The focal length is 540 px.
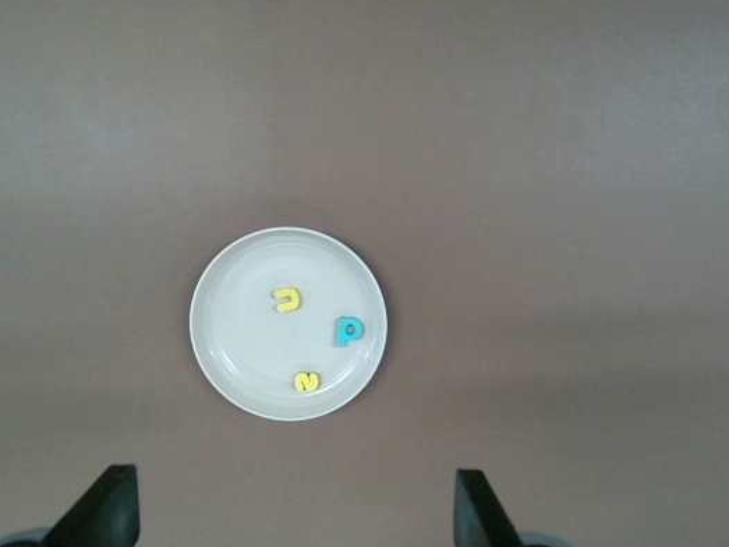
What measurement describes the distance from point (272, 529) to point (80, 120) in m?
0.48

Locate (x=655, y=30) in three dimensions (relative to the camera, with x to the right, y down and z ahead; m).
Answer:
(0.277, -0.232, 0.529)

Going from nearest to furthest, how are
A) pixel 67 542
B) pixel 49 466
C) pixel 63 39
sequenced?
1. pixel 67 542
2. pixel 63 39
3. pixel 49 466

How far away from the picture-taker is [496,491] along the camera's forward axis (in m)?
0.59

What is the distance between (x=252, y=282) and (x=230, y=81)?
0.20 metres

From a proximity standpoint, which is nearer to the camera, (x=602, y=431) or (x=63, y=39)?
(x=63, y=39)

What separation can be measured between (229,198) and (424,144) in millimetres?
203

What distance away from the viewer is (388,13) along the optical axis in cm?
52.3

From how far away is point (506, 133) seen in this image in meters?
0.54

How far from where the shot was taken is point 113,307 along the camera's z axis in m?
0.56

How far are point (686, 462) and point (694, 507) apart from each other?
53mm

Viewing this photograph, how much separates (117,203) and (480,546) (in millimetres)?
523

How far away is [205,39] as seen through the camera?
0.52 m

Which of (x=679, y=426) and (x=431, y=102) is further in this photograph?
(x=679, y=426)

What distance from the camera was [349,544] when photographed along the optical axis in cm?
59.3

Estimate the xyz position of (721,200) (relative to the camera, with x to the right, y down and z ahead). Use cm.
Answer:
(35.3, -7.2, 55.0)

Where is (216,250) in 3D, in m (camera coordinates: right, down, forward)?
(-0.152, -0.024, 0.549)

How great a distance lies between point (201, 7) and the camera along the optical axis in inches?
20.45

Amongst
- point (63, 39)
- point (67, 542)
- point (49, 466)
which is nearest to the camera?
point (67, 542)

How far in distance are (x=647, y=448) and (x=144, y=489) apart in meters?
0.55

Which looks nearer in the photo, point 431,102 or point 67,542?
point 67,542

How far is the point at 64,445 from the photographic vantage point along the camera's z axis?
574 mm

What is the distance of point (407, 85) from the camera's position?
532 mm
